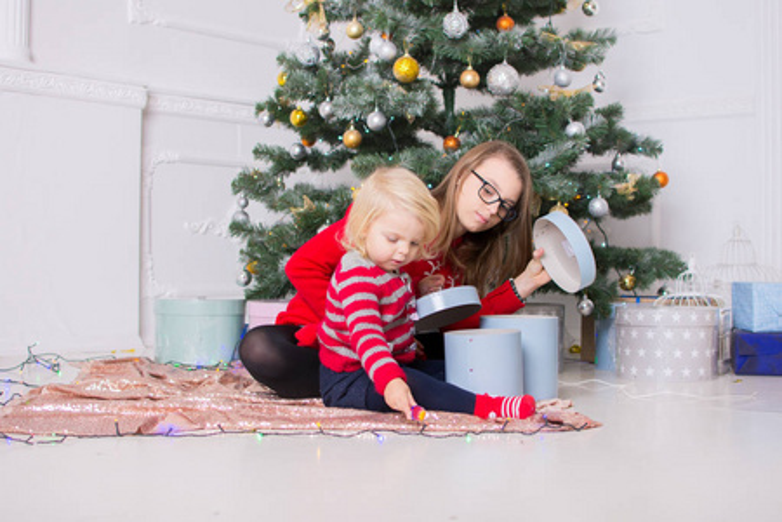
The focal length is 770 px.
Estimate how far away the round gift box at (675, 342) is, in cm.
188.9
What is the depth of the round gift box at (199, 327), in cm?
215.4
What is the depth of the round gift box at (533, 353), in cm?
158.5
